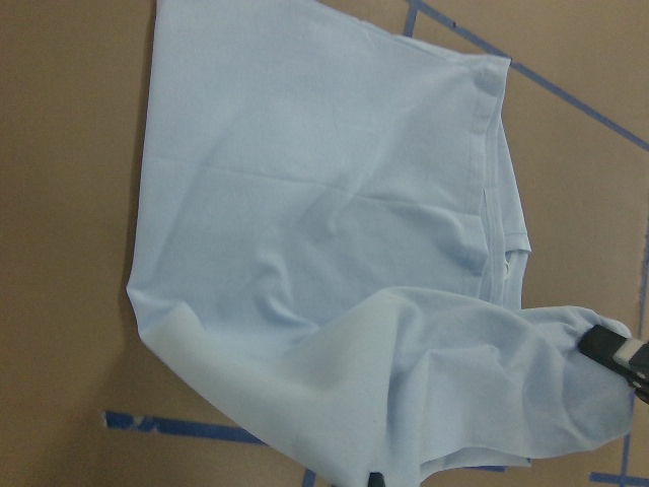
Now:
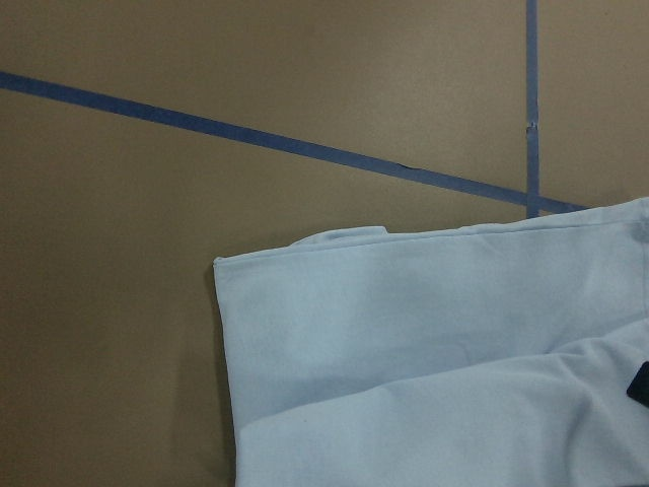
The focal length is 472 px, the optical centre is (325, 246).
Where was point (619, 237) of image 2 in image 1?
[464, 77]
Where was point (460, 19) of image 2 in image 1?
out of view
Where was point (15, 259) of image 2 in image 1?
out of view
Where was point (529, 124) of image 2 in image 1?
out of view
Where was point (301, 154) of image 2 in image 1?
out of view
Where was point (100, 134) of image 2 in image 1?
out of view
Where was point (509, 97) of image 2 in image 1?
out of view
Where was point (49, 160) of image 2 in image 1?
out of view
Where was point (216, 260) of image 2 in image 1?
out of view
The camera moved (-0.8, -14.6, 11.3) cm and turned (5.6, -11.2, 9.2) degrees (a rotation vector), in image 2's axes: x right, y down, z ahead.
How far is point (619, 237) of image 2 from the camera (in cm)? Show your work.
Match in image 1: (464, 77)
Lens distortion: small
Corrected for the turn = (464, 77) rotated by (-5.6, 11.2, -9.2) degrees = (537, 89)
Shift in y = 89 - 237 = -148 px
Pixels from centre = 89 - 246 = -157 px
Depth = (focal length * move down - pixels from centre * move ahead) / shift = (472 * (-14.6) - (-157) * 11.3) / (-148) = (-6891.2 - (-1774.1)) / (-148) = -5117.1 / (-148) = 34.6 cm
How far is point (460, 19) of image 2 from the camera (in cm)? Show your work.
Match in image 1: out of view, so can't triangulate
Depth by eye ≈ 35.9 cm
